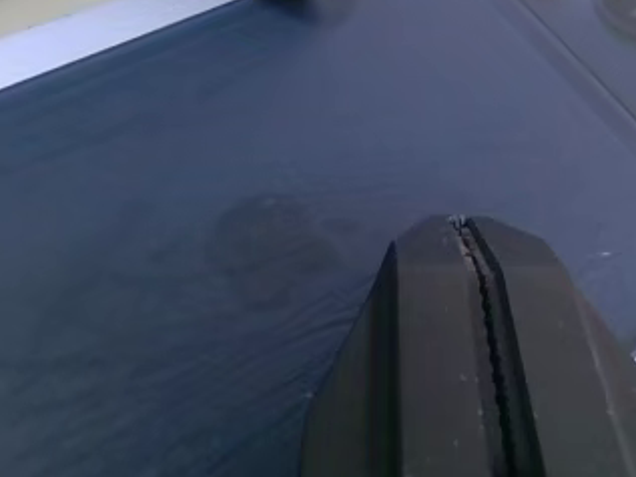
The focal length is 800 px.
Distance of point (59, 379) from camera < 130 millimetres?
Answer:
Yes
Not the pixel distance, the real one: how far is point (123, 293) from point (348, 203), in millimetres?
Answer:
Approximately 31 millimetres.
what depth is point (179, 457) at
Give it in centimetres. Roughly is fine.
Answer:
It's about 9 centimetres away.
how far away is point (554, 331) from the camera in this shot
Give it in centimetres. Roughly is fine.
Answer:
Roughly 7 centimetres.
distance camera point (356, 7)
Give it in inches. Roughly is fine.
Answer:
Close to 5 inches.
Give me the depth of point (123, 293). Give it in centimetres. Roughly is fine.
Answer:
Roughly 10 centimetres.
